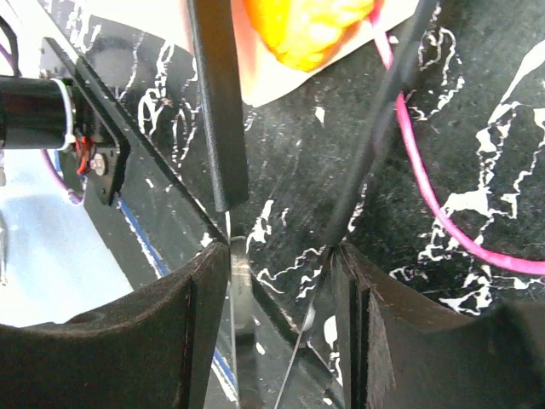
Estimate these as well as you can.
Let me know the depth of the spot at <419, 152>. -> Around 0.133m.
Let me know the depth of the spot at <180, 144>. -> Around 0.246m.
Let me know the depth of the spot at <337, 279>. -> Around 0.141m.
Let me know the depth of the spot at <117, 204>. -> Around 0.326m.
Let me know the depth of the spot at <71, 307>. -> Around 0.468m.
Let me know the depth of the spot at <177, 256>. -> Around 0.272m.
